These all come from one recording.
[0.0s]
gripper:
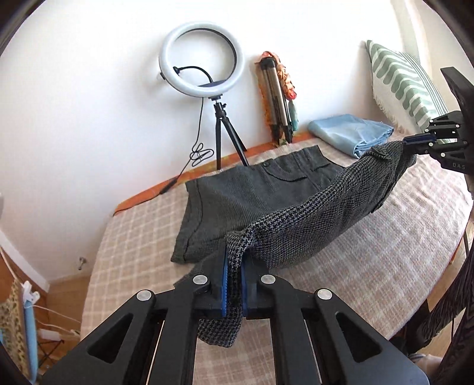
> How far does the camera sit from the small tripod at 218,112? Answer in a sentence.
The small tripod at 218,112 appears at a camera distance of 18.8 inches.
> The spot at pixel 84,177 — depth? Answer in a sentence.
The spot at pixel 84,177 is at a depth of 20.6 inches.
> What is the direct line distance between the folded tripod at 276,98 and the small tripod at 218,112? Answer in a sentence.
Measured in 3D, the distance from the folded tripod at 276,98 to the small tripod at 218,112 is 7.4 inches.
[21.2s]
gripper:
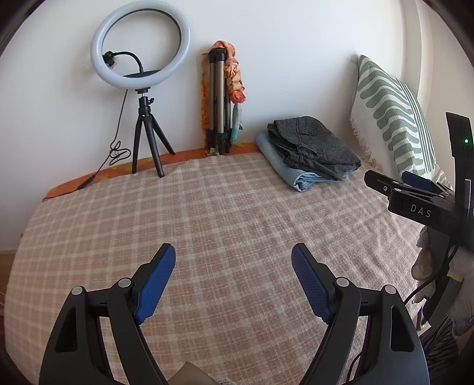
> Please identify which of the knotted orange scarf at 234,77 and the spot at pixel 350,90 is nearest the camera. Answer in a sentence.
Out of the knotted orange scarf at 234,77 and the spot at pixel 350,90, closest to the camera is the knotted orange scarf at 234,77.
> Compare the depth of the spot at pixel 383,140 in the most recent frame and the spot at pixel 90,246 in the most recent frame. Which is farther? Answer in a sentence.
Between the spot at pixel 383,140 in the most recent frame and the spot at pixel 90,246 in the most recent frame, the one lying at greater depth is the spot at pixel 383,140 in the most recent frame.
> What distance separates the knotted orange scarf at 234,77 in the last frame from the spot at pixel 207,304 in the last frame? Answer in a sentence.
Taking depth into account, the knotted orange scarf at 234,77 in the last frame and the spot at pixel 207,304 in the last frame are 18.4 inches apart.
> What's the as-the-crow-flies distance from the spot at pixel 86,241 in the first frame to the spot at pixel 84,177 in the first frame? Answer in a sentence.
The segment joining the spot at pixel 86,241 in the first frame and the spot at pixel 84,177 in the first frame has a length of 14.5 inches.
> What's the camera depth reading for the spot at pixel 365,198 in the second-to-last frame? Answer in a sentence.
The camera is separated from the spot at pixel 365,198 in the second-to-last frame by 5.3 inches.
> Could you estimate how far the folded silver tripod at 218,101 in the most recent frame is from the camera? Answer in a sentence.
Seen from the camera, the folded silver tripod at 218,101 in the most recent frame lies at a depth of 16.1 inches.
